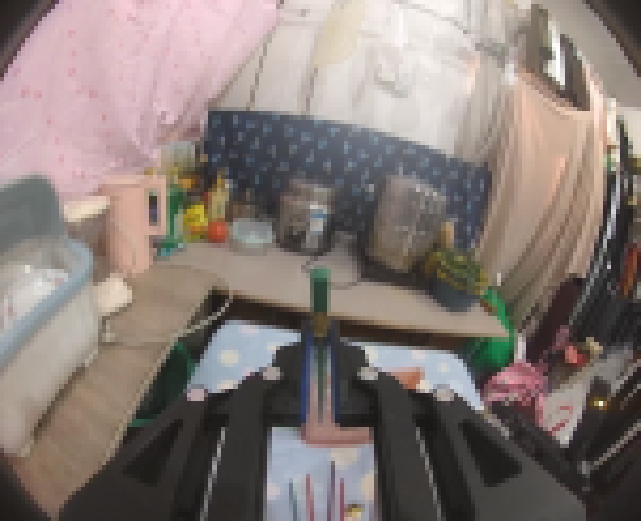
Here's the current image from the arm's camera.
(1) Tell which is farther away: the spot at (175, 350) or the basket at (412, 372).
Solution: The spot at (175, 350).
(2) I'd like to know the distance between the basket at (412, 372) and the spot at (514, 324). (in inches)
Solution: Just about 45.9 in.
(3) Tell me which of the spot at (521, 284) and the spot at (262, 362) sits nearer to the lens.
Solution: the spot at (262, 362)
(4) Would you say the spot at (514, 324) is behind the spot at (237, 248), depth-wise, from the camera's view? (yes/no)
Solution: Yes.
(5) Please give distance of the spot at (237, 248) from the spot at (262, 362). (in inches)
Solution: Around 17.7 in, point to point.
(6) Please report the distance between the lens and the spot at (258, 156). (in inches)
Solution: Its depth is about 41.8 in.
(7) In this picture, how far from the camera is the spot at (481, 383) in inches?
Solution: The camera is 36.1 in from the spot at (481, 383).
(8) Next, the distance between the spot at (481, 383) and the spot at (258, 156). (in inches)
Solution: That's roughly 61.2 in.
